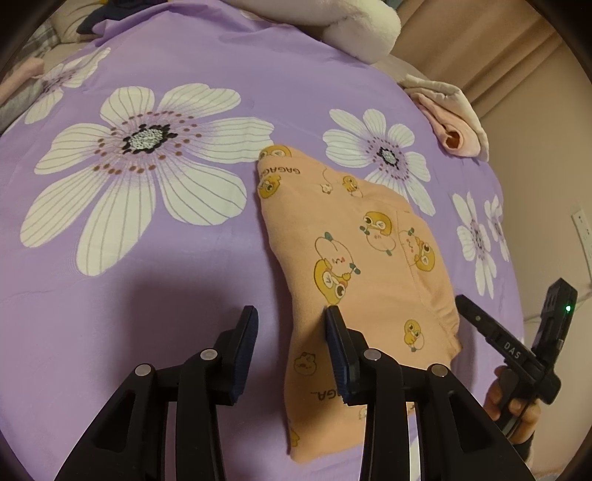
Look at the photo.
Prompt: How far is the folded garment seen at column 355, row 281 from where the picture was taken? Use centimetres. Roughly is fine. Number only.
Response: 16

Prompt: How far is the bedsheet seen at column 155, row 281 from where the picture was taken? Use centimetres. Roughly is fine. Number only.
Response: 13

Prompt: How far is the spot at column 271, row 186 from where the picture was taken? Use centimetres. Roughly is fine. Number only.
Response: 17

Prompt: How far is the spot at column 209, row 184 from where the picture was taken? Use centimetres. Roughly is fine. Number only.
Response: 17

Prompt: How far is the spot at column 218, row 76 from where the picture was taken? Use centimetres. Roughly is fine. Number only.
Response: 23

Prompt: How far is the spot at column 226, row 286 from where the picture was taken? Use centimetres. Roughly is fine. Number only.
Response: 15

